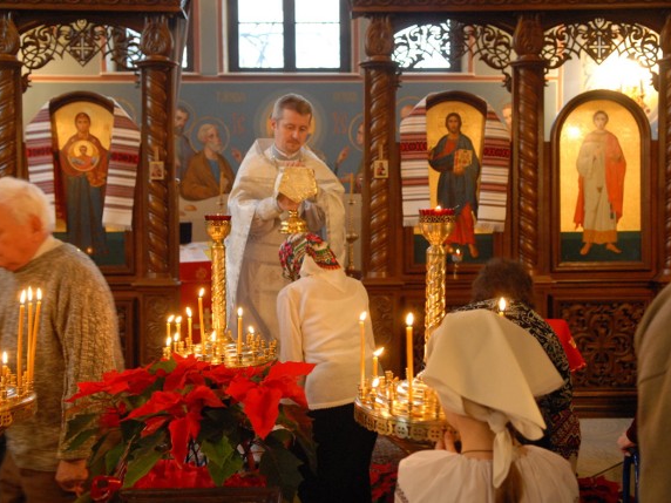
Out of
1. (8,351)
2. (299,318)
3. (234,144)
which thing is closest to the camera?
(8,351)

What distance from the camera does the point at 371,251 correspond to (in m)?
7.00

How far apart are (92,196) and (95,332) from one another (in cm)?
394

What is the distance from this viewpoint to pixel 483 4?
6950 mm

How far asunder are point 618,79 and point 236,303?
29.9 feet

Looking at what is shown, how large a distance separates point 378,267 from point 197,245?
18.2ft

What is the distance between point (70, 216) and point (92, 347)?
157 inches

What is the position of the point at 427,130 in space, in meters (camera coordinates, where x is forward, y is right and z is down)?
(7.09, 0.64, -0.84)

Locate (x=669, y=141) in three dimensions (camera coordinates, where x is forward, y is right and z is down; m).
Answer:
(7.09, 2.33, -0.77)

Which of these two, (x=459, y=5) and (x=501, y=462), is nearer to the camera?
(x=501, y=462)

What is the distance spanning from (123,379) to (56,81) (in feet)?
41.0

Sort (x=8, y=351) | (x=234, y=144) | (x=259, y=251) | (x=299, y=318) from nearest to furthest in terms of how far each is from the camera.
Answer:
1. (x=8, y=351)
2. (x=299, y=318)
3. (x=259, y=251)
4. (x=234, y=144)

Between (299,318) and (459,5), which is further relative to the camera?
(459,5)

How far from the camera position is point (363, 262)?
7.11 metres

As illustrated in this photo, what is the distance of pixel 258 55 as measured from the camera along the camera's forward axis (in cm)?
1483

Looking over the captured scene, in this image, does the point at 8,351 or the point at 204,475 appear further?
the point at 8,351

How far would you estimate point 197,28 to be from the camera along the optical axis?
14552mm

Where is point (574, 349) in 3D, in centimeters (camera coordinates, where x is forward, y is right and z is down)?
(526, 124, 51)

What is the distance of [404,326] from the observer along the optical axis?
702 cm

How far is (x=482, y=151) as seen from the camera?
280 inches

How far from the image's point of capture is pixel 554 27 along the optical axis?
718 cm

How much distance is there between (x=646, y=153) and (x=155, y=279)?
3562 mm

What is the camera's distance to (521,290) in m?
4.00
